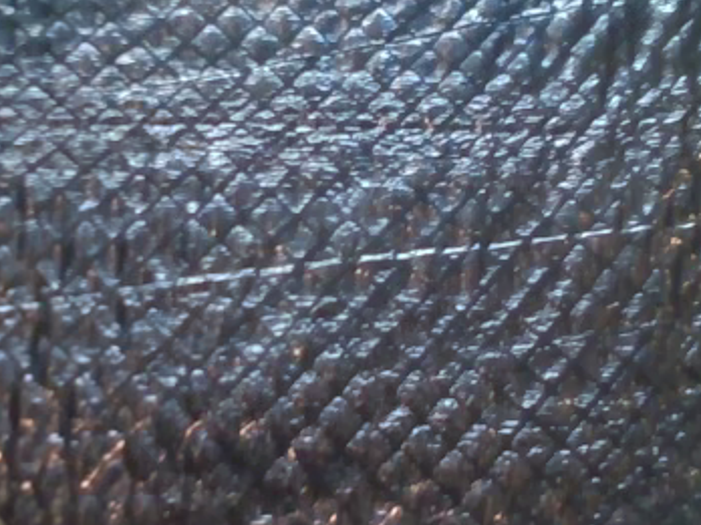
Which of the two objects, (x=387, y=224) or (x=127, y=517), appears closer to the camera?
(x=127, y=517)

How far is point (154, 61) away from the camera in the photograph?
29.4 cm

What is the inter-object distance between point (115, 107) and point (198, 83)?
21 mm

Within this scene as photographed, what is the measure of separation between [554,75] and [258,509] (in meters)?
0.136

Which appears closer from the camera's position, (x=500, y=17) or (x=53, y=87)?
(x=53, y=87)

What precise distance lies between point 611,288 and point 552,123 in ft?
0.149

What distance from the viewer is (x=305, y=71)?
30.2 centimetres

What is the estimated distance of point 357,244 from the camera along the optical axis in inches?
11.25

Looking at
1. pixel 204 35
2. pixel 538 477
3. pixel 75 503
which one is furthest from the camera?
pixel 204 35

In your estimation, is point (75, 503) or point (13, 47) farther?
point (13, 47)

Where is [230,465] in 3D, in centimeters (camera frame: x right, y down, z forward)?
(-2.5, 4.3, 26.0)

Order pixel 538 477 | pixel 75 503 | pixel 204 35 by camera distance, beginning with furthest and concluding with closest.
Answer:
pixel 204 35 → pixel 538 477 → pixel 75 503

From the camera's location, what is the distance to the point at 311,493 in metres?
0.261

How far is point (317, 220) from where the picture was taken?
0.286m

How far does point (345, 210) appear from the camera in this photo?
289 mm

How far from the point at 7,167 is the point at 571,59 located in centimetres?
14.5

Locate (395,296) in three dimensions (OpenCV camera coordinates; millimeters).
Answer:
(10, 8, 282)

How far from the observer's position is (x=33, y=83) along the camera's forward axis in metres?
0.285

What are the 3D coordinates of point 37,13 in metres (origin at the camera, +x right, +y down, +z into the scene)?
(-0.075, -0.060, 0.293)

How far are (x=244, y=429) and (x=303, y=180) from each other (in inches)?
2.47

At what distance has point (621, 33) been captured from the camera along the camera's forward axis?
12.92 inches

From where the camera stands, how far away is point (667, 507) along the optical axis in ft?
0.901
